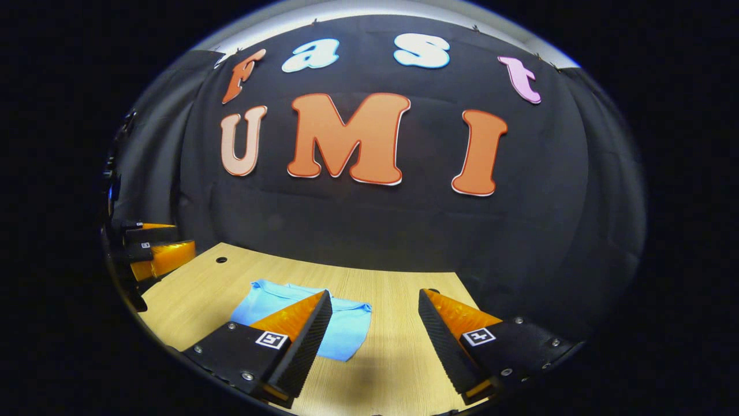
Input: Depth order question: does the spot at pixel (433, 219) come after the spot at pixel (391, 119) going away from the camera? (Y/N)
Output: Y
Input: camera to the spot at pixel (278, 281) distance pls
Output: ~50.8 cm
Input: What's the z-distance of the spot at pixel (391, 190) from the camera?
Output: ~53.1 cm
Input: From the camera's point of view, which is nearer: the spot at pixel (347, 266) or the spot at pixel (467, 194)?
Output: the spot at pixel (467, 194)
